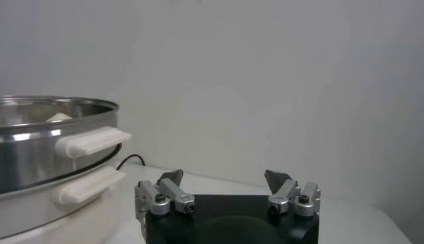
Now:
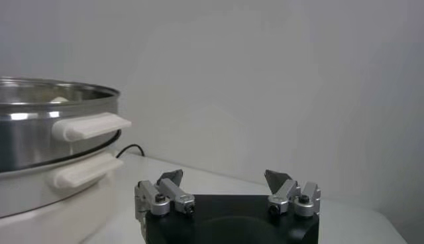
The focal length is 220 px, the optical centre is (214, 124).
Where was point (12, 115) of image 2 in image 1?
[14, 136]
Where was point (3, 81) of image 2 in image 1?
[4, 100]
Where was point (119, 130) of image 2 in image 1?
[120, 144]
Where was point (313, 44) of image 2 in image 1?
[305, 47]
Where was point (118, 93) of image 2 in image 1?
[117, 106]
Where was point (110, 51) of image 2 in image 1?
[107, 63]
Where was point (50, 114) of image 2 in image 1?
[52, 132]
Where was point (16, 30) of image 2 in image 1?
[13, 48]
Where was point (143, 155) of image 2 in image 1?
[143, 164]
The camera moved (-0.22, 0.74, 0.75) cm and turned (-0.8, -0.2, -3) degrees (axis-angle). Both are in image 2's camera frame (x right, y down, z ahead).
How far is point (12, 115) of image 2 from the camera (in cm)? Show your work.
In image 1: (14, 136)
Lens distortion: small
Without the rotation = (14, 136) rotated by (0.8, 0.2, 3) degrees = (15, 122)
Parallax in y = 122 - 115 = 7 px, too small to triangulate
Depth: about 22.2 cm
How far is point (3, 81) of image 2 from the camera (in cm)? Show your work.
In image 1: (4, 100)
Lens distortion: small
Without the rotation = (4, 100) rotated by (0.8, 0.2, 3) degrees = (7, 86)
Parallax in y = 86 - 81 = 5 px, too small to triangulate
Depth: about 41.2 cm
